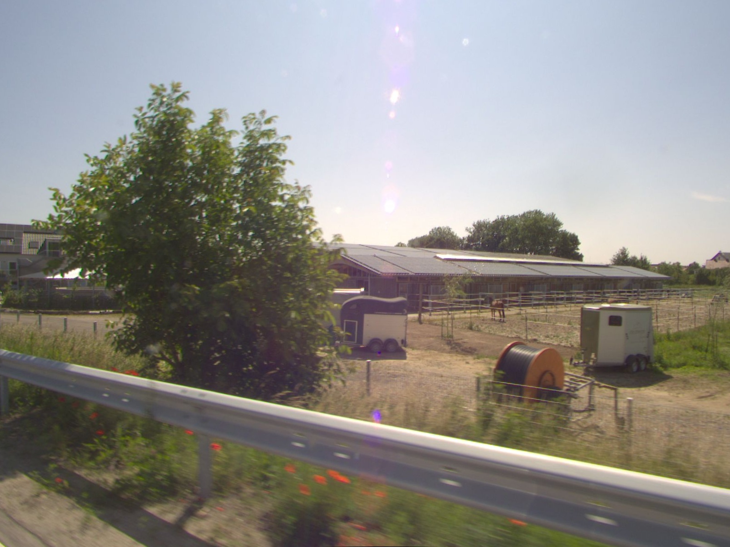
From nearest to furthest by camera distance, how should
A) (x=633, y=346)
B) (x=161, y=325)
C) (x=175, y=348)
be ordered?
(x=161, y=325)
(x=175, y=348)
(x=633, y=346)

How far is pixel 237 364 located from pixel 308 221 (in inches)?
107

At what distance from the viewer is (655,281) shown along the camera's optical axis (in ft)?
255

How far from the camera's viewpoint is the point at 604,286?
64.8 meters

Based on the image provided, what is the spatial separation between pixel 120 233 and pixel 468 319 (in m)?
32.8

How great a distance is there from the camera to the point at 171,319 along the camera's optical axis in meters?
6.58

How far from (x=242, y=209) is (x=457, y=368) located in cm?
1361

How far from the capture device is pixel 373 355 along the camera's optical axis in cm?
2153

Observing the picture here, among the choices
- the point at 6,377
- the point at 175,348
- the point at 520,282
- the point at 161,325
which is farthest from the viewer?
the point at 520,282

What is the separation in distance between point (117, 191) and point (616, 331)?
18.4m

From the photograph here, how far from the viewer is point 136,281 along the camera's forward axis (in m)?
7.28

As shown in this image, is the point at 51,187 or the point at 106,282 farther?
the point at 106,282

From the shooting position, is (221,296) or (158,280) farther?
(158,280)

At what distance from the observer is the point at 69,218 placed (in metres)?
6.80

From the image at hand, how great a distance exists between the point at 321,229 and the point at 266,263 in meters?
1.18

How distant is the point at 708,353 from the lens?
2156cm

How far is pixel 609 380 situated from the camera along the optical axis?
17351mm

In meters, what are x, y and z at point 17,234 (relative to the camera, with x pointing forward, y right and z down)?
(71.92, -54.29, -5.81)

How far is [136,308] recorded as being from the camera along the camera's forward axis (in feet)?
27.9

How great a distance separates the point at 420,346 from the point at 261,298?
17459 mm

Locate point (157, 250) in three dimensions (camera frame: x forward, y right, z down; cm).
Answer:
(632, -288, -31)

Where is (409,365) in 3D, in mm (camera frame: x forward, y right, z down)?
(19502, 1970, 3869)

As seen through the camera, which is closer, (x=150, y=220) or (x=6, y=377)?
(x=6, y=377)
